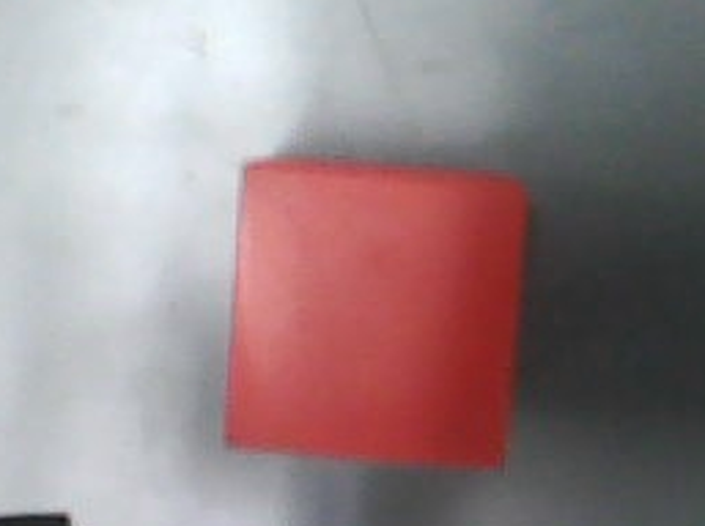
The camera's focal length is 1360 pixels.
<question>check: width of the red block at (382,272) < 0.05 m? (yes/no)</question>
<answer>Yes.</answer>
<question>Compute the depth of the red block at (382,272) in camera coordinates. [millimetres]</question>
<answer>Roughly 170 mm.</answer>
